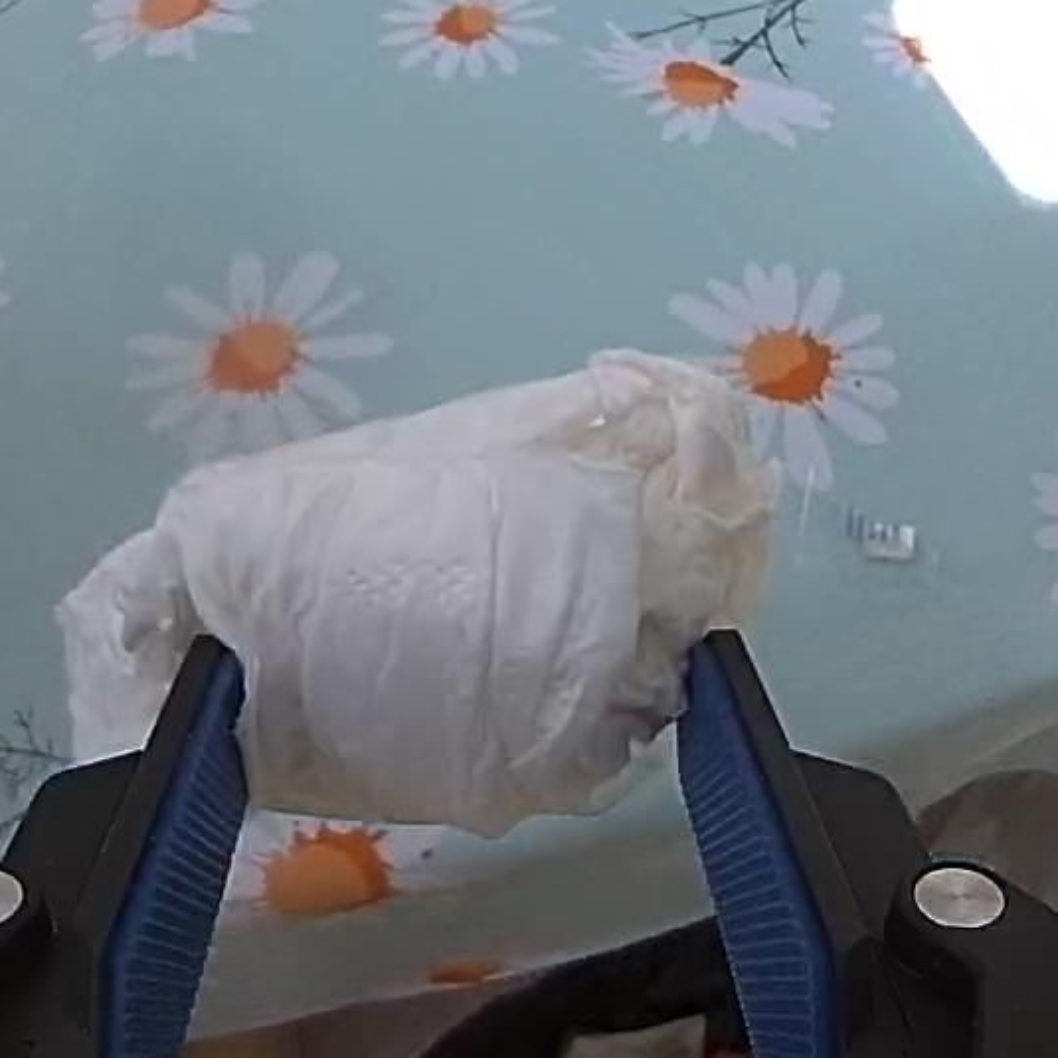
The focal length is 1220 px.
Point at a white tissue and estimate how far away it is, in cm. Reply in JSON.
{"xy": [467, 598], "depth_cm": 11.3}
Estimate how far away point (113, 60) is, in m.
0.386
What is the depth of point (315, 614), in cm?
11.4
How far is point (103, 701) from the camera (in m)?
0.125
